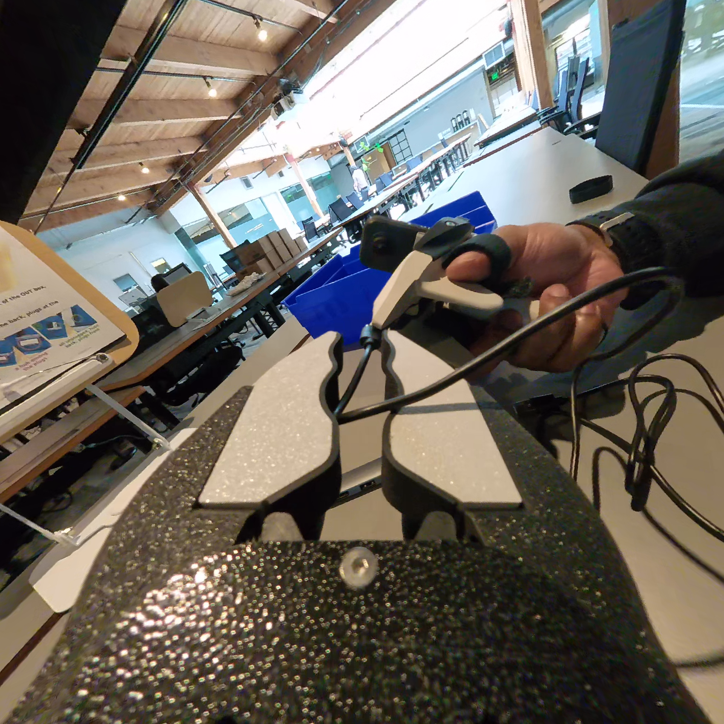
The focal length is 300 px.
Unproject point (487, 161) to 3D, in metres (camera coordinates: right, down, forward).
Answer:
(0.760, -1.220, 1.846)

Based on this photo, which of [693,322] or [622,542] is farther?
[693,322]

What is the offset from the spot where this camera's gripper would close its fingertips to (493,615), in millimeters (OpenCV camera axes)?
(20, 47, -99)

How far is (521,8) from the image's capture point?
3835 mm

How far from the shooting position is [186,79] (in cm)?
447.6

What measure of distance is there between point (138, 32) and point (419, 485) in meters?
5.403

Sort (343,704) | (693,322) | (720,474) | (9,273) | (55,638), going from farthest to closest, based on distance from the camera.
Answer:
(9,273) > (55,638) > (693,322) > (720,474) > (343,704)

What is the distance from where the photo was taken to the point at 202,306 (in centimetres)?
193.6

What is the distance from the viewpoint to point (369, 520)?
21.3cm

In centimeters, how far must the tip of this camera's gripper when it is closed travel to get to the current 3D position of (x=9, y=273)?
50.7

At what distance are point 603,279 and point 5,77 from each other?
3.915m

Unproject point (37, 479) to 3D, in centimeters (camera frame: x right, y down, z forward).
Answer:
(-178.0, 64.4, 166.6)

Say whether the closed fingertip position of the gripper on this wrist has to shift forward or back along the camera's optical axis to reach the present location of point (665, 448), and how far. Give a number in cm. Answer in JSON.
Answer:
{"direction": "forward", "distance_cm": 2.0}

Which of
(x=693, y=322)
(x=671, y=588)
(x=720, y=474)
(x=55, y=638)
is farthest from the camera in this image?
(x=55, y=638)

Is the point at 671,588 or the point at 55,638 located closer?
the point at 671,588

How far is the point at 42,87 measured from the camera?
216.6cm

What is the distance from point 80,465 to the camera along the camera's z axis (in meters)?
1.365

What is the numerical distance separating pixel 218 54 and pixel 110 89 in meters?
1.494

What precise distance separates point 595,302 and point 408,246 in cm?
14.6

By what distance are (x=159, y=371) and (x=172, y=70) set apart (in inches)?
197.36

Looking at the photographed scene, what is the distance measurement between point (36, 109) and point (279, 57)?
4206 mm

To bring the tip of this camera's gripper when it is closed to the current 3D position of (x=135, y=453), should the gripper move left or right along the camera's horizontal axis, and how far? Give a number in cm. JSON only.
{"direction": "left", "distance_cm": 211.8}

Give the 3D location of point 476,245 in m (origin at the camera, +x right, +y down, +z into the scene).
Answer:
(0.063, -0.064, 0.167)

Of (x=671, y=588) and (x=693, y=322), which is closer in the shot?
(x=671, y=588)

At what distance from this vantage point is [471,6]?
175.65 inches

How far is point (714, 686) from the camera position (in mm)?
102

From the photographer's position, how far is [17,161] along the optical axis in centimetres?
273.5
